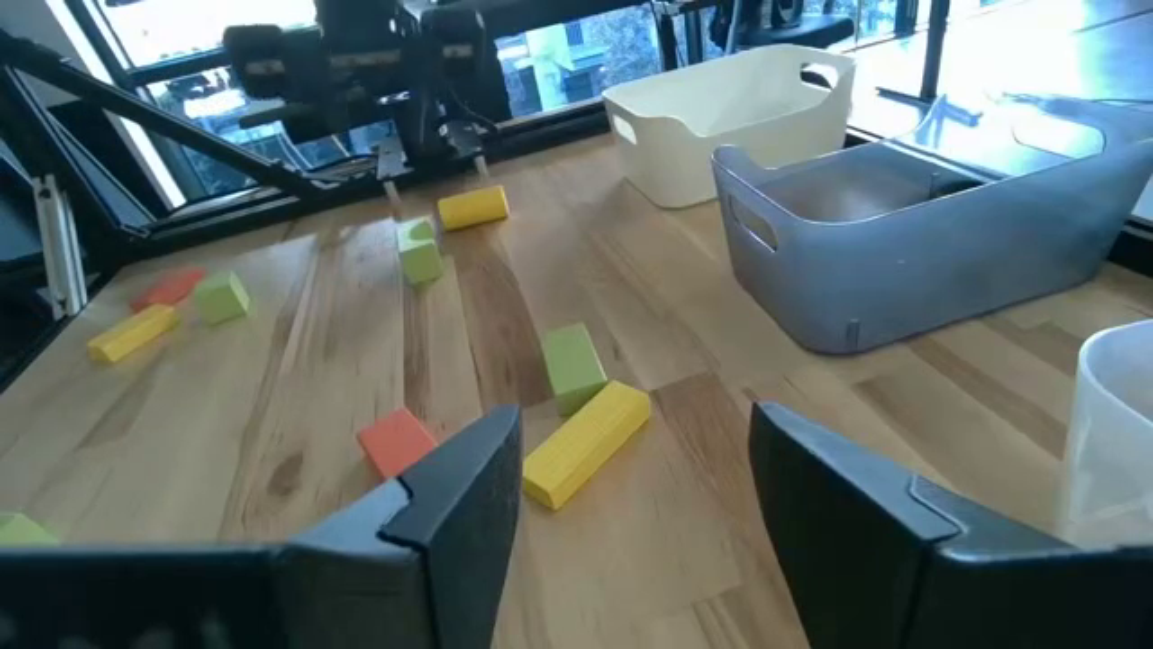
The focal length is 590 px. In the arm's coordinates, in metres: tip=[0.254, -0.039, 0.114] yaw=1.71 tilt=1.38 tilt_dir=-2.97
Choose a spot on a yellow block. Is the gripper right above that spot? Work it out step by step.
Yellow block: at (599, 429)
Going straight down, the gripper lands: below the image
Error right in the image ≈ -0.026 m
Error up in the image ≈ 0.130 m
Image right, in the arm's axes = (cos(yaw), sin(yaw)) = (cos(1.71), sin(1.71)) = (-0.139, 0.990)
Image up, in the arm's axes = (-sin(yaw), cos(yaw)) = (-0.990, -0.139)
Move = error right × image right + error up × image up = -0.026 × (-0.139, 0.990) + 0.130 × (-0.990, -0.139) = (-0.125, -0.044) m
Goal = tip + move = (0.254, -0.039) + (-0.125, -0.044) = (0.129, -0.083) m
Length of the move = √((-0.125)² + (-0.044)²) = 0.133 m
Lined up (within 0.02 m)? 0.133 ≥ 0.02, so no
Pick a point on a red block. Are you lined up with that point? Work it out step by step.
Red block: at (399, 440)
Going straight down, the gripper lands: below the image
Error right in the image ≈ -0.129 m
Error up in the image ≈ 0.139 m
Image right, in the arm's axes = (cos(yaw), sin(yaw)) = (cos(1.71), sin(1.71)) = (-0.139, 0.990)
Image up, in the arm's axes = (-sin(yaw), cos(yaw)) = (-0.990, -0.139)
Move = error right × image right + error up × image up = -0.129 × (-0.139, 0.990) + 0.139 × (-0.990, -0.139) = (-0.120, -0.147) m
Goal = tip + move = (0.254, -0.039) + (-0.120, -0.147) = (0.134, -0.186) m
Length of the move = √((-0.120)² + (-0.147)²) = 0.190 m
Lined up (within 0.02 m)? 0.190 ≥ 0.02, so no
